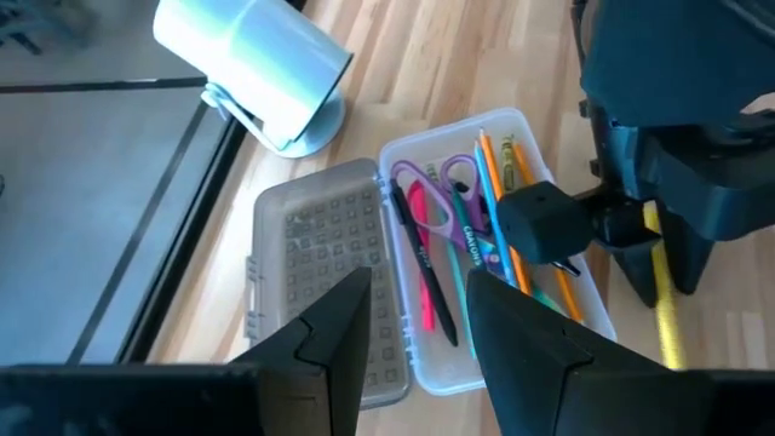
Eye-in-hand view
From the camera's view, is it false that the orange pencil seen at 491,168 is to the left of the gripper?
yes

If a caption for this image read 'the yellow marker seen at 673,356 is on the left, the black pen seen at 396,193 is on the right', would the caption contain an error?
yes

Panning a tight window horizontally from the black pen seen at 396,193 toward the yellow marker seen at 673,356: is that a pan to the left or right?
right

